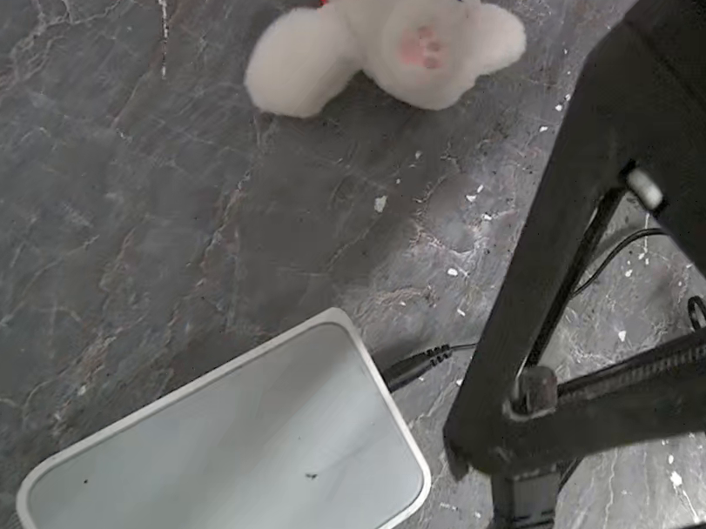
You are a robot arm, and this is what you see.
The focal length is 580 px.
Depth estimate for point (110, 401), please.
I'd estimate 22.1 centimetres.
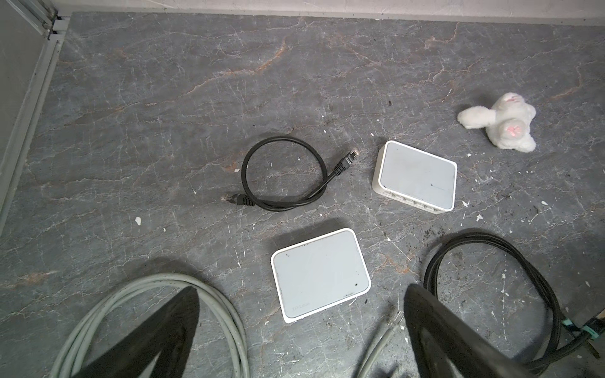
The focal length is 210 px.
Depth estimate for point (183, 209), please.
I'd estimate 26.9 centimetres.
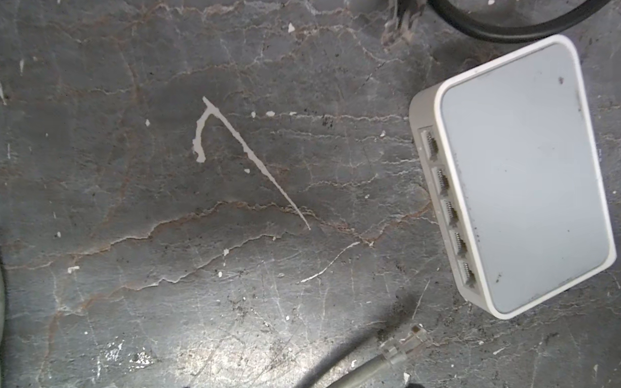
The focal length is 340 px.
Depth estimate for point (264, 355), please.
I'd estimate 15.5 centimetres.
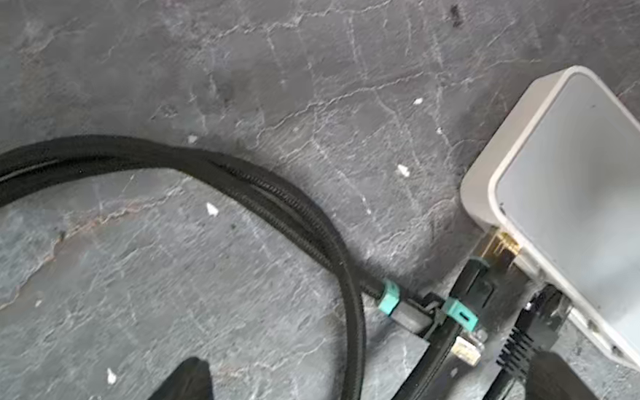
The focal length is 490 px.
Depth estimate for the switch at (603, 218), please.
I'd estimate 18.3 centimetres.
